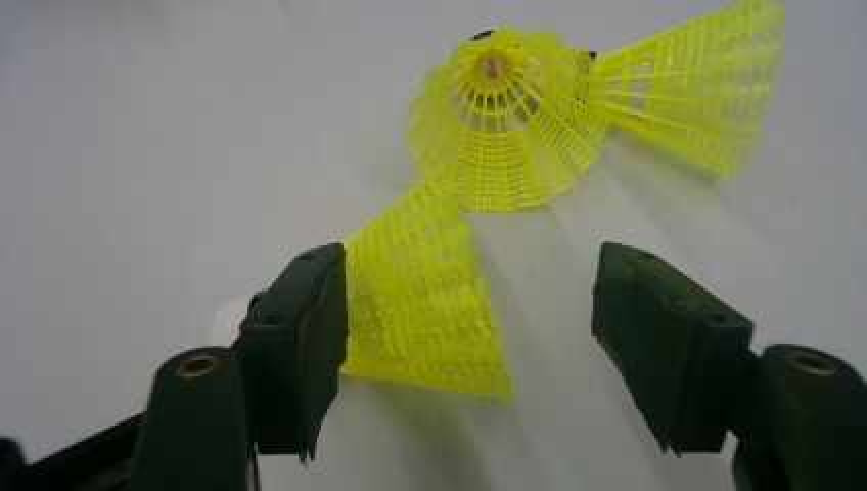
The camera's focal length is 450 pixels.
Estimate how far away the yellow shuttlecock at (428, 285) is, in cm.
9.9
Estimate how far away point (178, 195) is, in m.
0.168
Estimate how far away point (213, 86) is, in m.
0.198
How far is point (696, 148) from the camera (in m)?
0.162
